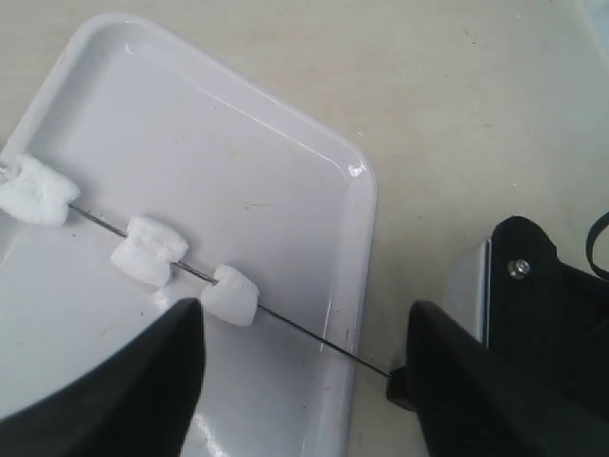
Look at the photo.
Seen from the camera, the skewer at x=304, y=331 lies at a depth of 10.0 inches.
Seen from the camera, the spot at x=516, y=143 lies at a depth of 17.7 inches.
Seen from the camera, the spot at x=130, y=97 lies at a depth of 9.4 inches.
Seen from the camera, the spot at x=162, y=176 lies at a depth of 9.3 inches.
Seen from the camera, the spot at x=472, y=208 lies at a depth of 14.9 inches.
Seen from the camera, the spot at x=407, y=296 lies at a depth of 12.1 inches.
